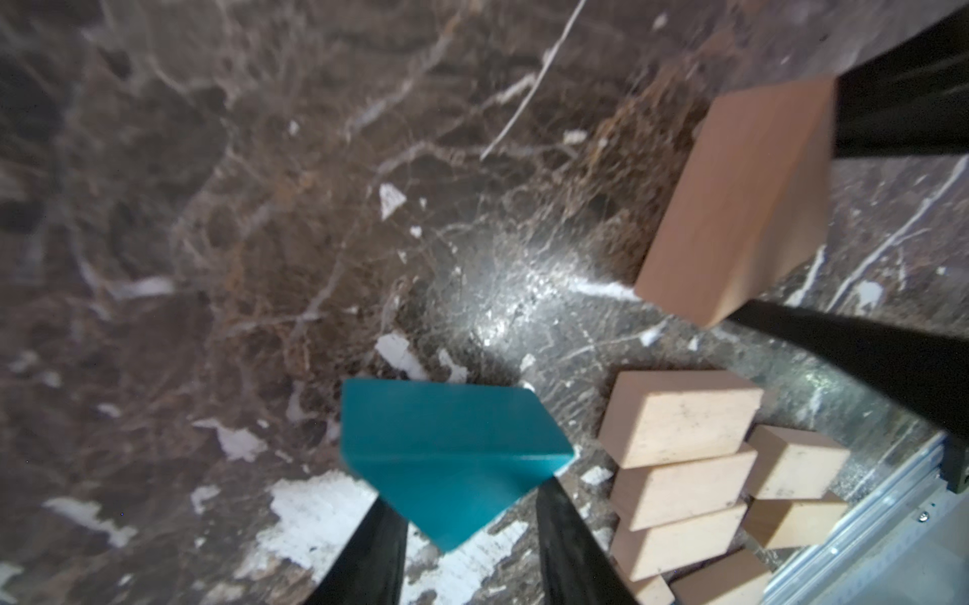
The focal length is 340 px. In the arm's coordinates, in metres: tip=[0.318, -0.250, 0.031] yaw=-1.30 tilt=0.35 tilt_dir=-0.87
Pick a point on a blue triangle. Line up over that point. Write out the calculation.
Blue triangle: pixel (450, 449)
Where the gripper would land: (474, 494)
Error right in the picture ≈ -0.009 m
Error up in the picture ≈ 0.027 m
Picture right, in the arm's axes = (cos(yaw), sin(yaw)) = (cos(-1.30), sin(-1.30)) = (0.267, -0.964)
Picture up, in the arm's axes = (-sin(yaw), cos(yaw)) = (0.964, 0.267)
Move = error right * picture right + error up * picture up = -0.009 * (0.267, -0.964) + 0.027 * (0.964, 0.267) = (0.024, 0.016) m
Target = tip + move = (0.318, -0.250) + (0.024, 0.016) = (0.342, -0.234) m
Distance to move = sqrt(0.024^2 + 0.016^2) = 0.029 m
Lined up before moving (within 0.02 m)? 0.029 >= 0.02, so no
